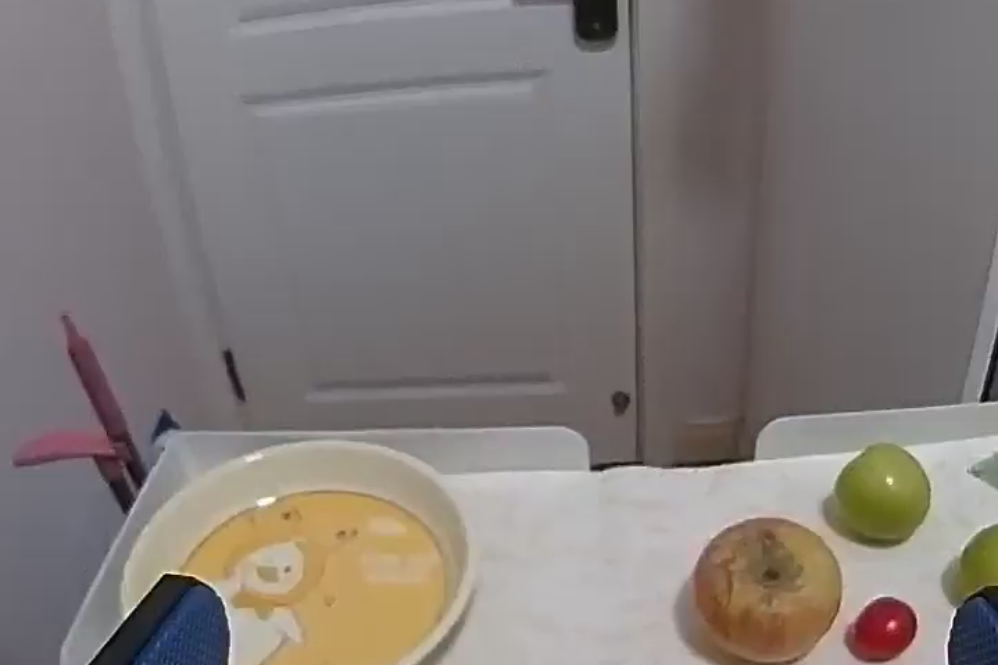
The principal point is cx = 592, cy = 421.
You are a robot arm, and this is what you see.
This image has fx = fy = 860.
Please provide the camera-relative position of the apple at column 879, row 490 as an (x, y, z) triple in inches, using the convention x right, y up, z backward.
[6.1, -3.2, -17.5]
